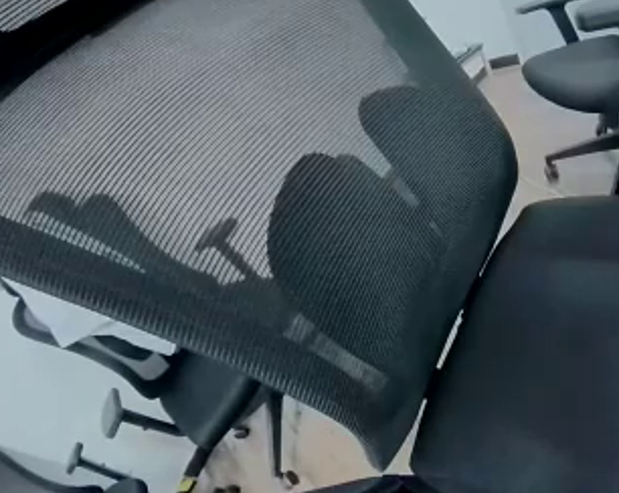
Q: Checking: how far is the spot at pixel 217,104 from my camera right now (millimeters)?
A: about 249 millimeters
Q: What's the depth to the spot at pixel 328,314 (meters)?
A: about 0.244 meters
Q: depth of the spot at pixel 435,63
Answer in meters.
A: about 0.342 meters
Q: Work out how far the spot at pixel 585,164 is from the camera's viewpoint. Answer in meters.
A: about 0.896 meters
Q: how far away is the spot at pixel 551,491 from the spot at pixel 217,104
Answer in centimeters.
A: about 44.0 centimeters
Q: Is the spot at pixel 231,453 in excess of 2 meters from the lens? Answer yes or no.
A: no
